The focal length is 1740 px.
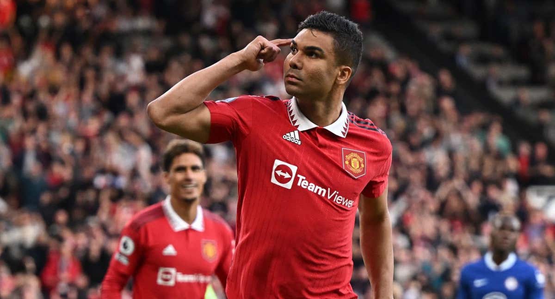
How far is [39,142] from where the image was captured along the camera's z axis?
28609mm

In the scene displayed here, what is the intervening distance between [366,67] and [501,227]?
2524 centimetres

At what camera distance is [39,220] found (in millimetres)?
25578

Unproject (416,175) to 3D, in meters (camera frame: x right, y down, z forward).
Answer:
(2.73, 0.51, 34.19)

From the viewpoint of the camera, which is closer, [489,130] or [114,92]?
[114,92]

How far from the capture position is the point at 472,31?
53.8 meters

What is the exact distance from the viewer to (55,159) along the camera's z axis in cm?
2834

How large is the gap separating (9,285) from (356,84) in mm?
19021

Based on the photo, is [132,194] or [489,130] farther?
[489,130]

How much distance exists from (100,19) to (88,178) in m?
9.80

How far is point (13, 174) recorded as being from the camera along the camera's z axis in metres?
27.9

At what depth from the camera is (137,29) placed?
130 ft

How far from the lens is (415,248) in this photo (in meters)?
30.1

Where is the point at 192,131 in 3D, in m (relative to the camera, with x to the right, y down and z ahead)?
(-0.40, -0.09, 8.17)

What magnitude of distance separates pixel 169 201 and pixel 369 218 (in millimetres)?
4662

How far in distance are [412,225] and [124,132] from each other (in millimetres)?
5498

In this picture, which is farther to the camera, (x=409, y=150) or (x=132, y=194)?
(x=409, y=150)

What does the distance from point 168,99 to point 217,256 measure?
18.5ft

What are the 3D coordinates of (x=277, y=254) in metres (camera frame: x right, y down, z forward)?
(0.00, 0.50, 8.27)

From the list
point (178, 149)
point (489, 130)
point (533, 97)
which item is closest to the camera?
point (178, 149)

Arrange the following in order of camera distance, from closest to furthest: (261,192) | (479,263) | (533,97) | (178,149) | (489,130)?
1. (261,192)
2. (178,149)
3. (479,263)
4. (489,130)
5. (533,97)

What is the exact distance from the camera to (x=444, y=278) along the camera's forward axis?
94.8 ft

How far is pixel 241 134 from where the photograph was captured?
8.45 m
